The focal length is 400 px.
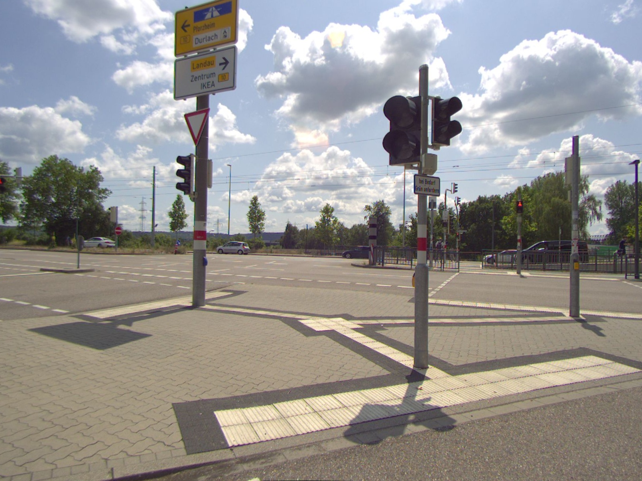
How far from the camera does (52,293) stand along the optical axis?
9242mm

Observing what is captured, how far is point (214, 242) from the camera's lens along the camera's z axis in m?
58.4

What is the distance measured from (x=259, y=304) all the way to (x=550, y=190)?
70.6m

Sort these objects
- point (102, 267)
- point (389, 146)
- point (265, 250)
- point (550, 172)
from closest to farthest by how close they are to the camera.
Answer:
point (389, 146), point (102, 267), point (265, 250), point (550, 172)

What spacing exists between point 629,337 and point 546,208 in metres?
65.8

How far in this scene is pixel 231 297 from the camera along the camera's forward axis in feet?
31.4

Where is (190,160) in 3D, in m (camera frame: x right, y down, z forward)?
(-2.79, -1.65, 8.35)

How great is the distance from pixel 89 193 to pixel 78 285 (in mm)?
64793

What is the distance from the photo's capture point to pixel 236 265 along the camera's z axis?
61.7 feet

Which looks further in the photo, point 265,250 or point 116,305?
point 265,250

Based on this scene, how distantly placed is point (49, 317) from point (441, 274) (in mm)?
13114

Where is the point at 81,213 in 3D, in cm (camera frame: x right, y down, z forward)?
(-3803, -416, 6140)

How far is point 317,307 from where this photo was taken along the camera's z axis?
27.6ft

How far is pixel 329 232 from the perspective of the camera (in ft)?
176

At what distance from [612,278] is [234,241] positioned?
40.9 meters

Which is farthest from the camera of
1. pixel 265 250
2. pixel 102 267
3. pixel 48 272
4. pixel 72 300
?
pixel 265 250

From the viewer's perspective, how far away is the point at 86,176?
2633 inches

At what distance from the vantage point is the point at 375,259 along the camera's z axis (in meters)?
20.3

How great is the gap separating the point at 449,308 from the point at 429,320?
5.06 ft

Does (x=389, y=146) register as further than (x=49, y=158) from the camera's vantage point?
No

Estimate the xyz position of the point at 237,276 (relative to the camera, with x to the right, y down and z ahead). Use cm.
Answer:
(-296, 124, 1393)

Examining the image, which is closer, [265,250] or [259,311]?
[259,311]

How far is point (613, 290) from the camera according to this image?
1204 centimetres
